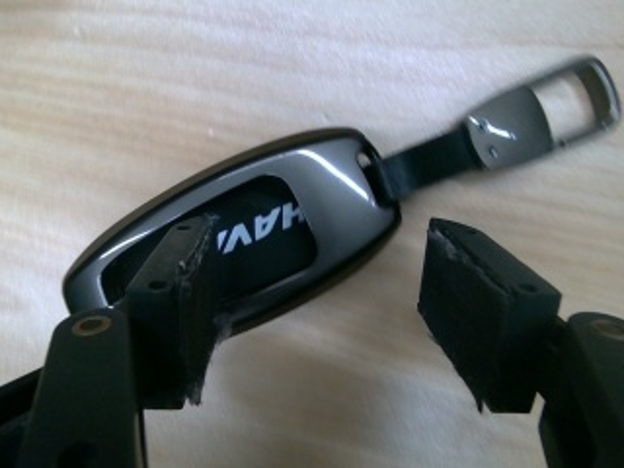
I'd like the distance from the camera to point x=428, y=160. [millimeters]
93 millimeters.
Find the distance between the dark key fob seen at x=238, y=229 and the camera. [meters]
0.089 meters.
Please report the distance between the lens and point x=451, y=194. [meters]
0.122 meters.
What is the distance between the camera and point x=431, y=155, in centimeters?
9.5 centimeters.
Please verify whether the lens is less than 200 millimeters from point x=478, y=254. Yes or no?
Yes.
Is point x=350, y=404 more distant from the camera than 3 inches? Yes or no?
Yes.
